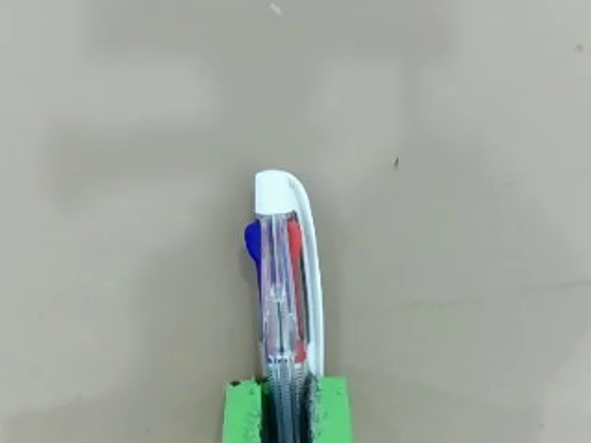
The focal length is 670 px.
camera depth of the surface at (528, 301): 152 millimetres.
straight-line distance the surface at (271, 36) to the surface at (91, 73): 38 millimetres.
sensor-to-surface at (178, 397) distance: 148 millimetres.
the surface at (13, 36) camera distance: 130 millimetres.
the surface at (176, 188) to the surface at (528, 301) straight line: 85 millimetres.
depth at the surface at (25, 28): 130 millimetres.
